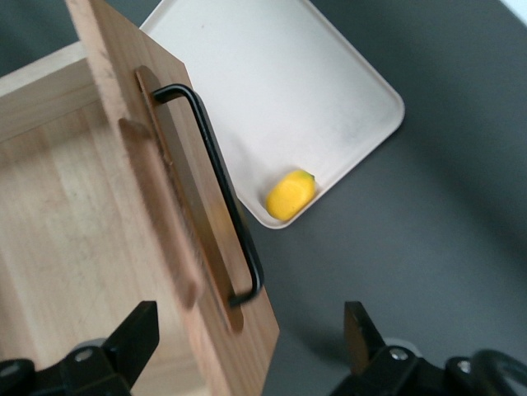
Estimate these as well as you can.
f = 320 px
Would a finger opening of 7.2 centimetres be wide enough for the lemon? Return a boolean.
true
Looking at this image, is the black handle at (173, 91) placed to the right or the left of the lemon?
left
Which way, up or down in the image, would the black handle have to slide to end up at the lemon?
down
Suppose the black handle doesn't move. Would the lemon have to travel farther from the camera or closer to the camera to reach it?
closer
